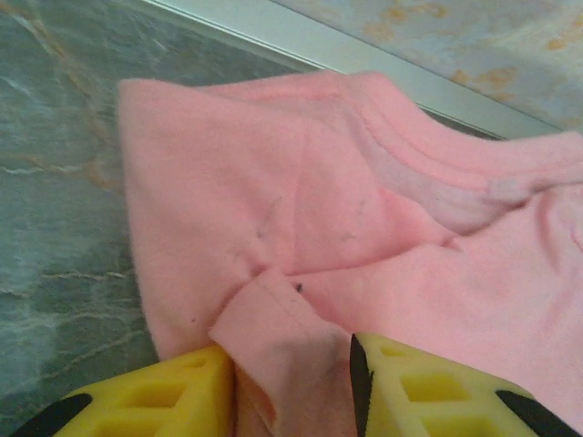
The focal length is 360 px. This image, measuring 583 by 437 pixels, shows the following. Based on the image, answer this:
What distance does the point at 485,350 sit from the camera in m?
0.133

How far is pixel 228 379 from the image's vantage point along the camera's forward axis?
0.278 feet

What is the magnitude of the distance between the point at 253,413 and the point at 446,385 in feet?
0.151

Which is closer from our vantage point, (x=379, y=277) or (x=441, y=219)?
(x=379, y=277)

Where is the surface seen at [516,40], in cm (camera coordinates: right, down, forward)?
(9.8, -7.7, 15.2)

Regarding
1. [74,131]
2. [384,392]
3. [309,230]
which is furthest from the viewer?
[309,230]

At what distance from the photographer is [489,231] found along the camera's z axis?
0.143 metres

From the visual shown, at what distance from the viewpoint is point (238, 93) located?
10.6cm

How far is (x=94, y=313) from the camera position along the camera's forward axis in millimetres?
83

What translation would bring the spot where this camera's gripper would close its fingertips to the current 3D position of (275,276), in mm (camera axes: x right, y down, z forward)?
(-4, -20, 0)

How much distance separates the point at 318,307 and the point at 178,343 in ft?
0.129

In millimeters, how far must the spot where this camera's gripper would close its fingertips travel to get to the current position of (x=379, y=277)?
38

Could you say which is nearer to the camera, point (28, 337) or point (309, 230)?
point (28, 337)

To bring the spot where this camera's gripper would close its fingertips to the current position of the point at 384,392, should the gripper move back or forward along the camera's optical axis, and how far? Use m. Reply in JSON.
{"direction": "back", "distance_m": 0.029}

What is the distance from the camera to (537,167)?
6.42 inches

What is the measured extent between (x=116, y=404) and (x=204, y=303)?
31mm

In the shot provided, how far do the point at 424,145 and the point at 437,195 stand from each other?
2.0 centimetres

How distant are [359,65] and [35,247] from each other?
11.5 centimetres

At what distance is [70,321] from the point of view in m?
0.081

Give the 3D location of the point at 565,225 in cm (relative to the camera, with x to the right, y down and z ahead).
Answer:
(12.6, 0.3, 16.0)

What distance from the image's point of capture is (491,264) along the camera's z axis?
0.140m

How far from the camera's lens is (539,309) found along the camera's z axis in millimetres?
149

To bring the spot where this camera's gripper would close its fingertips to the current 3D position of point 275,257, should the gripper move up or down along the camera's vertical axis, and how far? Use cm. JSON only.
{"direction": "up", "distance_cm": 2.4}

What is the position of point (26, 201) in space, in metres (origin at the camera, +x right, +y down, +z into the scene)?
(-0.059, -0.004, 0.081)

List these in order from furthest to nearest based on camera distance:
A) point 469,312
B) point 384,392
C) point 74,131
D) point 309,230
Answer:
point 469,312 → point 309,230 → point 74,131 → point 384,392

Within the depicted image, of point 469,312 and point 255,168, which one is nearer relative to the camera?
point 255,168

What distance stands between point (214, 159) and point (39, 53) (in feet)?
0.159
